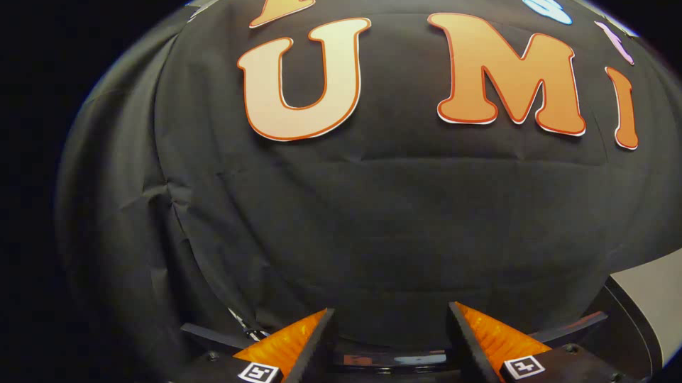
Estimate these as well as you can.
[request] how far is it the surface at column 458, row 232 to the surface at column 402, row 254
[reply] about 14.3 centimetres
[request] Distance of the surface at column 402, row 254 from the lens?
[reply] about 49.7 centimetres
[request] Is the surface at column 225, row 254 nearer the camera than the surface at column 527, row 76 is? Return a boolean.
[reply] false
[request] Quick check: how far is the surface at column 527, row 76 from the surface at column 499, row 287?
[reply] about 61.7 centimetres
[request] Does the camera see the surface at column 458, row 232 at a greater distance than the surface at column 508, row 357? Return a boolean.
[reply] true
